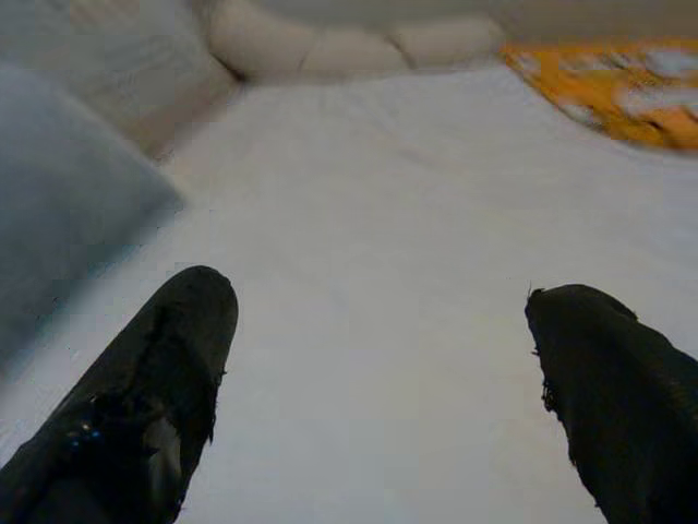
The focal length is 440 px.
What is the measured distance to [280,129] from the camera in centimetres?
83.0

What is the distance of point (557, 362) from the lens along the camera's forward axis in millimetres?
89

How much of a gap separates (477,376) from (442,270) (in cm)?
13.2

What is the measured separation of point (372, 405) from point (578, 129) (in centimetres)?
61.5

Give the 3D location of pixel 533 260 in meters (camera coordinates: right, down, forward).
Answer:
(0.186, 0.001, 0.447)

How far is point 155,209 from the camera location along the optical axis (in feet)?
1.813

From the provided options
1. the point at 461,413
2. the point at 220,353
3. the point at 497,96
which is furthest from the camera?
the point at 497,96

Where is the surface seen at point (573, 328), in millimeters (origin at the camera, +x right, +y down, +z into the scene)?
(43, 13, 85)

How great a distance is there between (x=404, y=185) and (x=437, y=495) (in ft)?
1.337

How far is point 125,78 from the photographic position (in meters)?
0.709

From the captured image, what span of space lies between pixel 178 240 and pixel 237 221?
0.239 feet

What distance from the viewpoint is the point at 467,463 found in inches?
11.27

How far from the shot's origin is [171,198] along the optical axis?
0.585 m

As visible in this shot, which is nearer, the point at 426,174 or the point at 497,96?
the point at 426,174

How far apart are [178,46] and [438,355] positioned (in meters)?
0.822

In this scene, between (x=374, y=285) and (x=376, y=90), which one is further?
(x=376, y=90)

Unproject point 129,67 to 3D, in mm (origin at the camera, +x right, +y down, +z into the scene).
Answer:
(-356, -313, 725)

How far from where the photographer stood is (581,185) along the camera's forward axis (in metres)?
0.566

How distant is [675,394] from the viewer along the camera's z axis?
0.203 feet

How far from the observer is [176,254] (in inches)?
19.81

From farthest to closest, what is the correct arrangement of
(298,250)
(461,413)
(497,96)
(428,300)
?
(497,96)
(298,250)
(428,300)
(461,413)

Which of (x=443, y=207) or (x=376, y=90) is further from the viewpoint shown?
(x=376, y=90)

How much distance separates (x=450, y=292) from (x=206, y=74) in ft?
2.605
